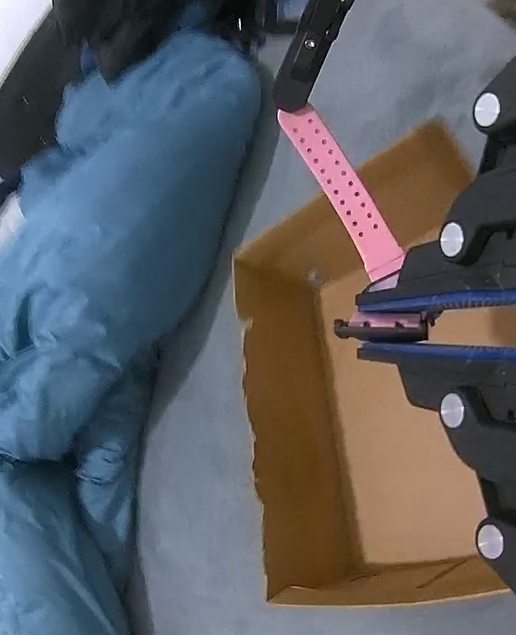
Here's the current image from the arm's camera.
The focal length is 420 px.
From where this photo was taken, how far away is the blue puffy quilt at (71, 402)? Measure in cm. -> Estimated at 50.0cm.
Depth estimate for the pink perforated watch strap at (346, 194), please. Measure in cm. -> The camera is 15.2cm from the pink perforated watch strap at (346, 194).
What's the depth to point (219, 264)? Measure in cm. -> The camera is 60.0cm from point (219, 264).
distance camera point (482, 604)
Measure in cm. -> 23.1cm, roughly.
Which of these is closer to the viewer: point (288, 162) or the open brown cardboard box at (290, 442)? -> The open brown cardboard box at (290, 442), it seems.
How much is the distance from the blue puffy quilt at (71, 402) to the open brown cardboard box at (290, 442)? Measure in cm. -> Looks like 31.0cm.
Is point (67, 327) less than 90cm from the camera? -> yes
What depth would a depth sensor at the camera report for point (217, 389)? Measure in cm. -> The camera is 53.2cm from point (217, 389).
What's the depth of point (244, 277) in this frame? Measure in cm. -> Close to 38.9cm.
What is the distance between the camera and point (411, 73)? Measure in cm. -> I'd estimate 44.0cm.
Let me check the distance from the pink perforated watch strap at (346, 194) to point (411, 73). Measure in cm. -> Looks like 41.9cm.
